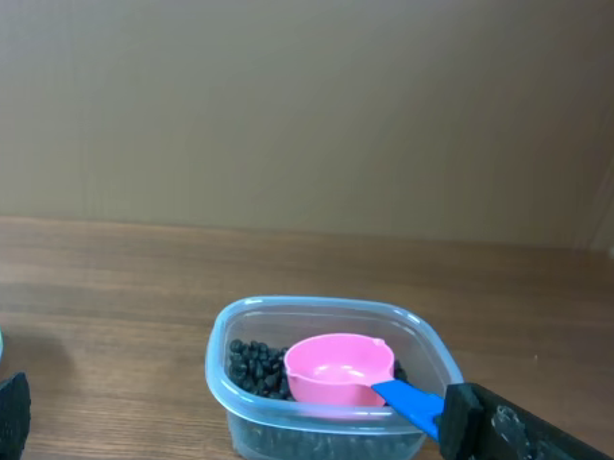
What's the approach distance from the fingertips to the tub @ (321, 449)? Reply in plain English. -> Measured along the approach axis, the fingertips are short of the tub @ (321, 449) by 11 cm.
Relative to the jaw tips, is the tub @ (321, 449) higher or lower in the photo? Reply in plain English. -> In the photo, the tub @ (321, 449) appears lower than the jaw tips.
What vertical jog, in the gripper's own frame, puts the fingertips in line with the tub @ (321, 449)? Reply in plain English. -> The gripper's vertical error to the tub @ (321, 449), expressed in its own frame, is 15 cm down.
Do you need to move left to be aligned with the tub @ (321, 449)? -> No.
